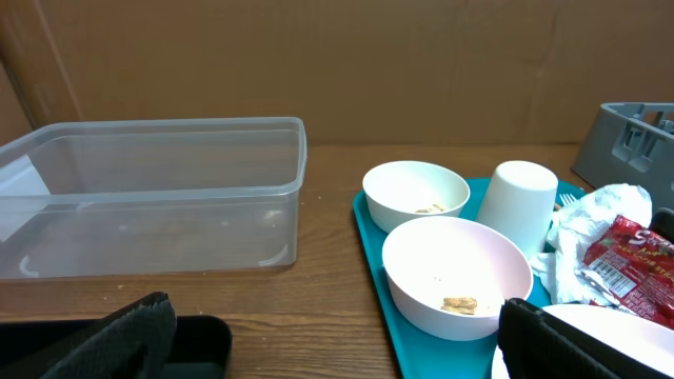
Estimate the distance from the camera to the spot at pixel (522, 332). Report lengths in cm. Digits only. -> 8.4
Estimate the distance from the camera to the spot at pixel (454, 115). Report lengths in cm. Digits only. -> 59.9
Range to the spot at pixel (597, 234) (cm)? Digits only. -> 30.6
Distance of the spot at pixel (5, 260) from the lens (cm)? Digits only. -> 31.2
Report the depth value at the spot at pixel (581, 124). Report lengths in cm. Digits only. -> 61.2
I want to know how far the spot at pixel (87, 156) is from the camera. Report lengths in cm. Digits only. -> 42.4
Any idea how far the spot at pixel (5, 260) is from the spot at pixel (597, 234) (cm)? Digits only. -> 54.1
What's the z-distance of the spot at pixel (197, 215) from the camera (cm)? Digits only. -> 29.6
